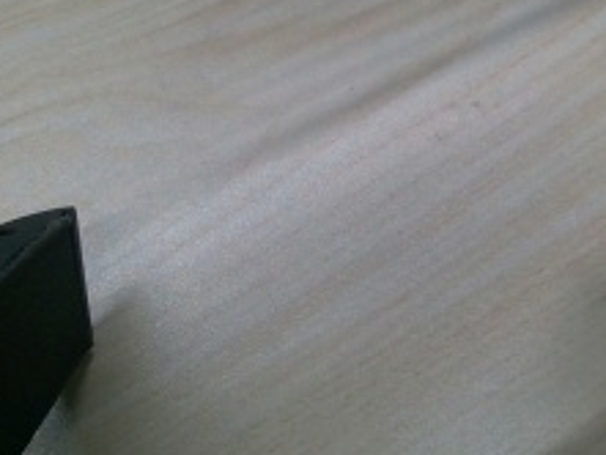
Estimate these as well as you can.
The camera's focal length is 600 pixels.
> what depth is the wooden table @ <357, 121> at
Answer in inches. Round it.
Around 5 in.
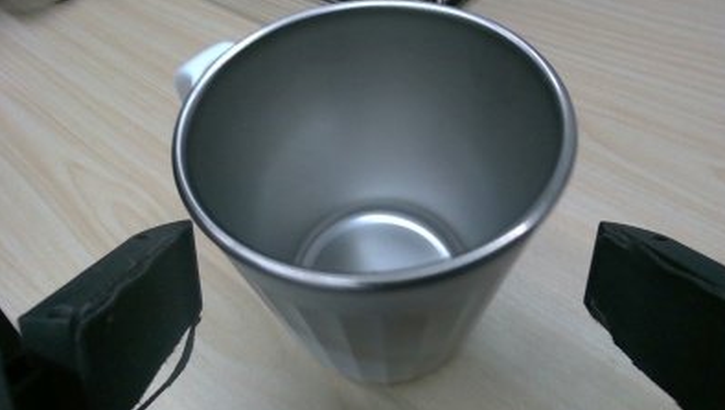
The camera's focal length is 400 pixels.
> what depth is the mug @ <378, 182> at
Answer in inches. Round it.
Around 6 in.
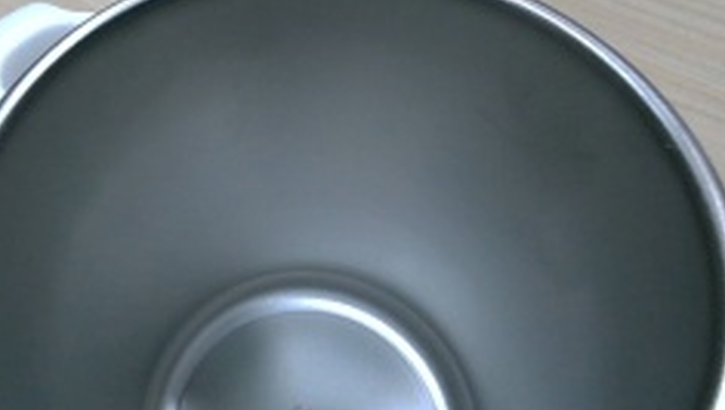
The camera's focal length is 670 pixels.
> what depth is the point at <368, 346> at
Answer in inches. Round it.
Around 4 in.
